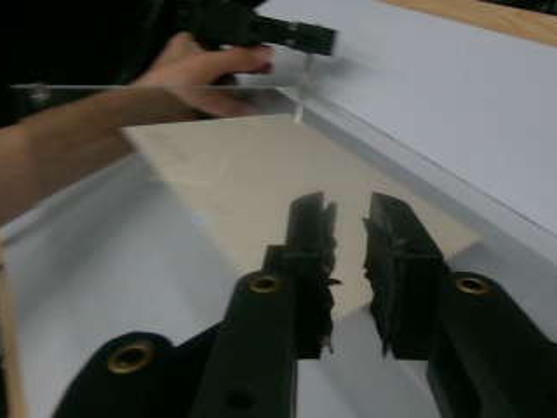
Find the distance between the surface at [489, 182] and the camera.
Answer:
255 millimeters
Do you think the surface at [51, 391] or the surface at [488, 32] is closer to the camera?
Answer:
the surface at [51, 391]
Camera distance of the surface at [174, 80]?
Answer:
328 millimeters
